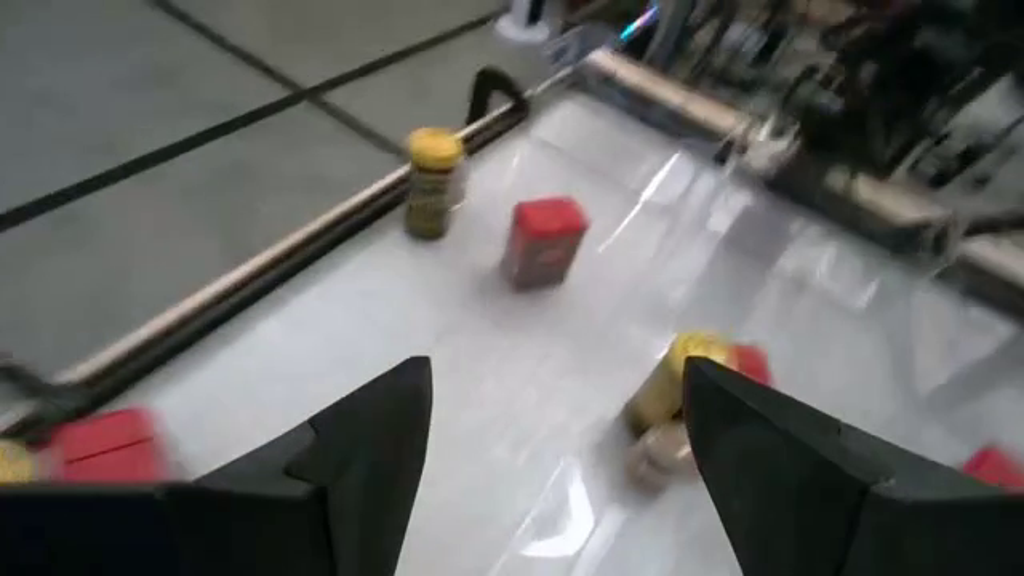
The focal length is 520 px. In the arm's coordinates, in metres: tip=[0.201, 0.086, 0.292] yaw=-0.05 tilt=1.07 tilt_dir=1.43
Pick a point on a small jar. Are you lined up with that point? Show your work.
Small jar: pixel (436, 144)
Where the gripper would land if it went straight down: below the picture
Offset right in the picture ~ -0.057 m
Offset up in the picture ~ 0.352 m
Picture right, in the arm's axes = (cos(yaw), sin(yaw)) = (cos(-0.05), sin(-0.05)) = (0.999, -0.050)
Picture up, in the arm's axes = (-sin(yaw), cos(yaw)) = (0.050, 0.999)
Move = offset right * picture right + offset up * picture up = -0.057 * (0.999, -0.050) + 0.352 * (0.050, 0.999) = (-0.039, 0.354) m
New position = tip + move = (0.201, 0.086) + (-0.039, 0.354) = (0.162, 0.440) m
Distance to move = sqrt((-0.039)**2 + 0.354**2) = 0.356 m
Lined up (within 0.02 m)? 0.356 >= 0.02, so no
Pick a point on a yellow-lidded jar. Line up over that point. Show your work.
Yellow-lidded jar: pixel (656, 402)
Where the gripper would land if it went straight down: below the picture
Offset right in the picture ~ 0.139 m
Offset up in the picture ~ 0.142 m
Picture right, in the arm's axes = (cos(yaw), sin(yaw)) = (cos(-0.05), sin(-0.05)) = (0.999, -0.050)
Picture up, in the arm's axes = (-sin(yaw), cos(yaw)) = (0.050, 0.999)
Move = offset right * picture right + offset up * picture up = 0.139 * (0.999, -0.050) + 0.142 * (0.050, 0.999) = (0.146, 0.135) m
New position = tip + move = (0.201, 0.086) + (0.146, 0.135) = (0.347, 0.221) m
Distance to move = sqrt(0.146**2 + 0.135**2) = 0.199 m
Lined up before moving (within 0.02 m)? 0.199 >= 0.02, so no
